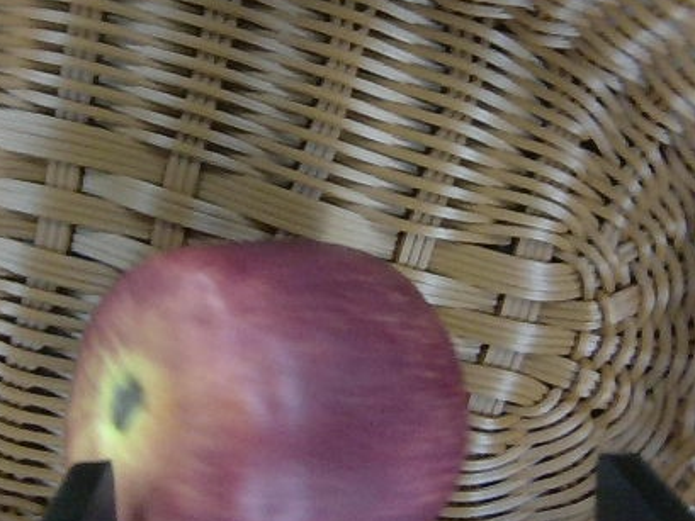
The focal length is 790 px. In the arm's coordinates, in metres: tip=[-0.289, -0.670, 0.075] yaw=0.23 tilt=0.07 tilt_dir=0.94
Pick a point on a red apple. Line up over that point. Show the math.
Red apple: pixel (272, 421)
Spot straight below the gripper: (350, 475)
Error right in the image ≈ -0.015 m
Error up in the image ≈ 0.013 m
Image right, in the arm's axes = (cos(yaw), sin(yaw)) = (cos(0.23), sin(0.23)) = (0.974, 0.228)
Image up, in the arm's axes = (-sin(yaw), cos(yaw)) = (-0.228, 0.974)
Move = error right × image right + error up × image up = -0.015 × (0.974, 0.228) + 0.013 × (-0.228, 0.974) = (-0.018, 0.009) m
New position = tip + move = (-0.289, -0.670) + (-0.018, 0.009) = (-0.307, -0.661) m
Distance to move = √((-0.018)² + 0.009²) = 0.02012 m
Lined up to begin with (within 0.02 m)? 0.02012 ≥ 0.02, so no
